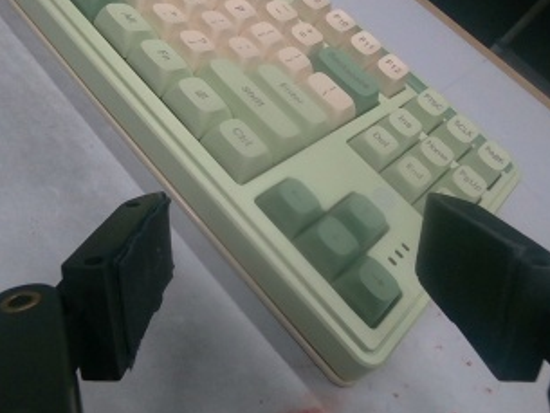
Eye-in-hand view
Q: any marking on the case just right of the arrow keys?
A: Yes, there's a row of three short dark marks there.
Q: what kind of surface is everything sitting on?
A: a flat, pale grey-white surface
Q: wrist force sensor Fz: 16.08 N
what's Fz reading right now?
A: 16.08 N
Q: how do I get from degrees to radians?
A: Multiply the degrees by pi and divide by 180.
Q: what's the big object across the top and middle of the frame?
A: a green and cream keyboard
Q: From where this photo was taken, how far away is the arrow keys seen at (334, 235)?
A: The camera is 13.1 cm from the arrow keys seen at (334, 235).
